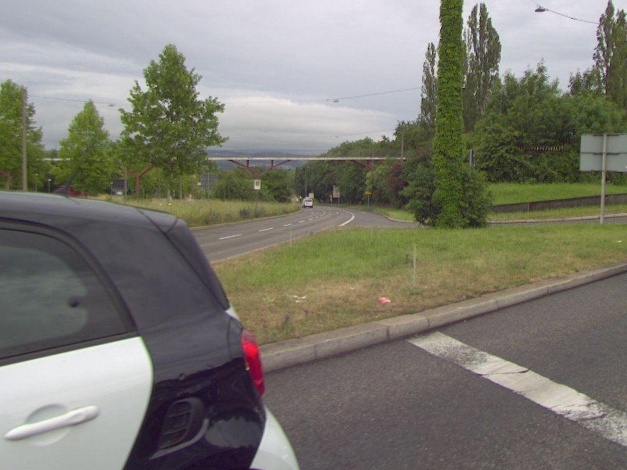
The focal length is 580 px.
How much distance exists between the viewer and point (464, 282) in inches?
336

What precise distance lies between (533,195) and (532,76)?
15412 mm

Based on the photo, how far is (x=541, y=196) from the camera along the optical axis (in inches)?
1391

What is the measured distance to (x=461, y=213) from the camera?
23.2 m

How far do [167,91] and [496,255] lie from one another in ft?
93.9

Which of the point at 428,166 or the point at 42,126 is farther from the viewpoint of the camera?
the point at 42,126

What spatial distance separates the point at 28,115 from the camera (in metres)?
58.2

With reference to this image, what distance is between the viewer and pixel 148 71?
35.9 metres

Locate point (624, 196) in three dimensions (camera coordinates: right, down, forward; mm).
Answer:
(19270, -2330, 35094)

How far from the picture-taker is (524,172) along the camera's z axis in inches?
1685

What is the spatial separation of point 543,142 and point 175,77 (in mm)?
28062

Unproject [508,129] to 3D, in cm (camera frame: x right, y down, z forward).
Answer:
(1485, -771, 4284)

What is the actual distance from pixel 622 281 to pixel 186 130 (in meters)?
30.0

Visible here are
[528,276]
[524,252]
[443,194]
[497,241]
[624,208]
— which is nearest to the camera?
[528,276]

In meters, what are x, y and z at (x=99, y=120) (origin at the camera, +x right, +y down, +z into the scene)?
(-28.39, -14.65, 76.42)

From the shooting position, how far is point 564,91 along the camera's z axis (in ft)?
139

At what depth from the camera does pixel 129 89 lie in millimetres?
36089

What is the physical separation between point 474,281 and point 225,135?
3005cm

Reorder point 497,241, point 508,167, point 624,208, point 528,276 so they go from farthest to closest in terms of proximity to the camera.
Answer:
point 508,167
point 624,208
point 497,241
point 528,276

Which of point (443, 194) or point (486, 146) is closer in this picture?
point (443, 194)

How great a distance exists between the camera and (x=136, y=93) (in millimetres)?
36730

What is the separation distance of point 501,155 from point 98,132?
53.6 metres

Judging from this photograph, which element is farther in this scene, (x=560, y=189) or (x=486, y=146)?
(x=486, y=146)
